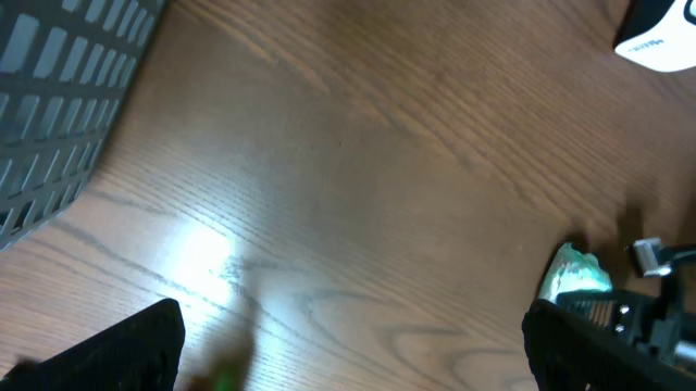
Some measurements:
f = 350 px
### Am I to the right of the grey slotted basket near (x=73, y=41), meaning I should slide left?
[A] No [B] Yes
B

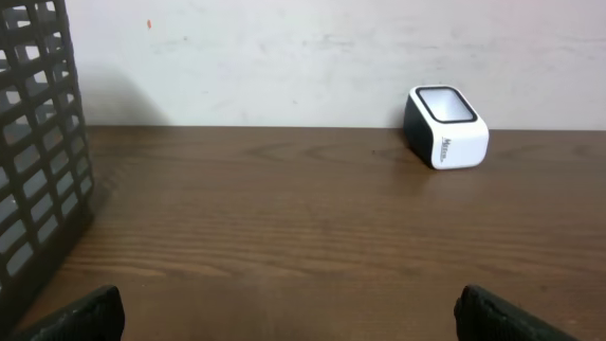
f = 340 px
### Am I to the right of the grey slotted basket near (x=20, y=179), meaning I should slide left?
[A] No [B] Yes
B

